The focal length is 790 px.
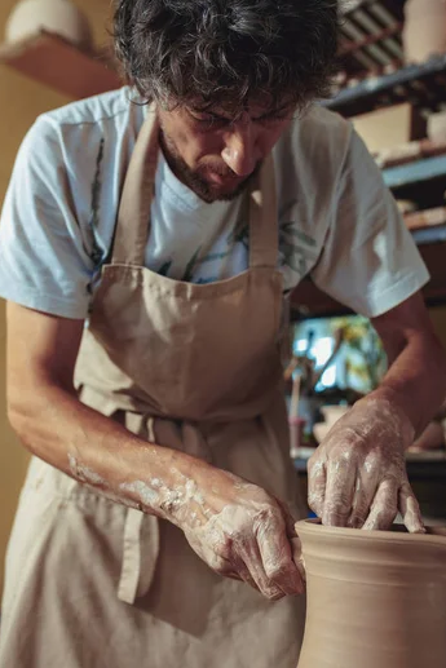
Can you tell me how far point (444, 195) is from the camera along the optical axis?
3.00 meters

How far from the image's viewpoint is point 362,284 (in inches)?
56.4

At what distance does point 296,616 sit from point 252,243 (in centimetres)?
64

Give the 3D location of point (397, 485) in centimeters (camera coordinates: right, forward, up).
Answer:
(22, 100, -19)

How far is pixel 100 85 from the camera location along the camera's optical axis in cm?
389

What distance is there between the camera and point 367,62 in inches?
135

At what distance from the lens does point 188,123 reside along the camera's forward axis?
1.15 meters

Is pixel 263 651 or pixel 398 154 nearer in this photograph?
pixel 263 651

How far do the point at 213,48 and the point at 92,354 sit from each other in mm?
628

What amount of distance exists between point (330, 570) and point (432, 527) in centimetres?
15

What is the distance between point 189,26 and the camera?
3.35 feet

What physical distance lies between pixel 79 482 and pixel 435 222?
1590 mm

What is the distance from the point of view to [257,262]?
4.49 ft

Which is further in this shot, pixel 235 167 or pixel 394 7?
pixel 394 7

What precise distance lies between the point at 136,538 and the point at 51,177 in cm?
61

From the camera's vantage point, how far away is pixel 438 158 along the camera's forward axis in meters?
2.64

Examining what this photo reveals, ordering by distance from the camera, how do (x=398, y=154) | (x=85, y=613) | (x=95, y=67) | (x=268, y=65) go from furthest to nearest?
1. (x=95, y=67)
2. (x=398, y=154)
3. (x=85, y=613)
4. (x=268, y=65)

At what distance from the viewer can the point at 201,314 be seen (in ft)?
4.37

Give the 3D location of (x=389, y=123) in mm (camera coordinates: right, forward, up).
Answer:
(609, 2877, 770)

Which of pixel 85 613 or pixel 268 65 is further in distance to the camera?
pixel 85 613

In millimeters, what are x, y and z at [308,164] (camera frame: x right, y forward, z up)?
(155, 1432, 308)

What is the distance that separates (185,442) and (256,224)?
400mm

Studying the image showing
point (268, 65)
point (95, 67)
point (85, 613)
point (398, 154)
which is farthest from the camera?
point (95, 67)
